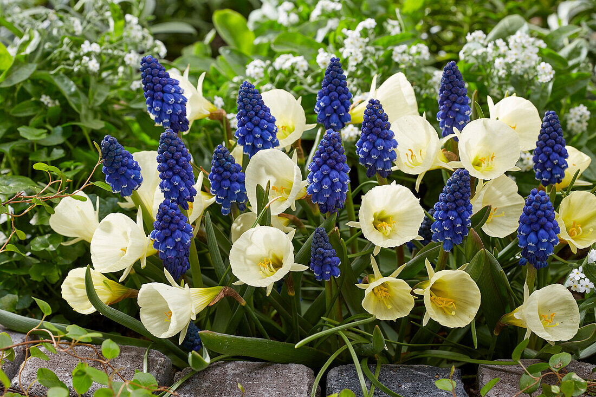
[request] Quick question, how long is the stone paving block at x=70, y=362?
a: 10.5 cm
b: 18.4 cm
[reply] a
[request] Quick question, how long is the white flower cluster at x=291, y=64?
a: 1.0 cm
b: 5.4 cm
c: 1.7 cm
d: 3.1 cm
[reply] d
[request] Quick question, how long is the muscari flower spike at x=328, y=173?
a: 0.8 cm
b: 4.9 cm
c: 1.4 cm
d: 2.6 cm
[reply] b
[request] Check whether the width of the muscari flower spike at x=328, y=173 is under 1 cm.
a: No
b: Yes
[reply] a
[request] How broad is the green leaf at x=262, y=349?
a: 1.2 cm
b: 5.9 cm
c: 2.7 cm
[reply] a
